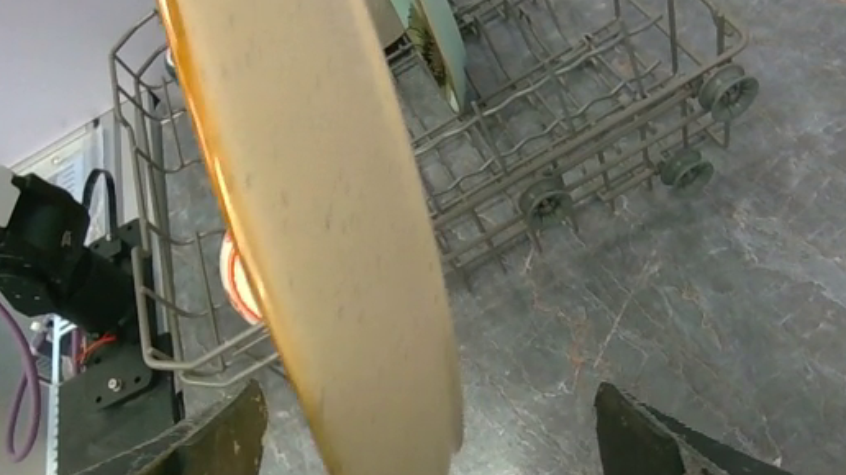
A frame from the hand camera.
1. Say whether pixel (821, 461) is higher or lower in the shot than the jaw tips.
Lower.
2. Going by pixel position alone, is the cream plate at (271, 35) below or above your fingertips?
Above.
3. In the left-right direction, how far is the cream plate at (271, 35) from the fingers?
1.9 centimeters left.
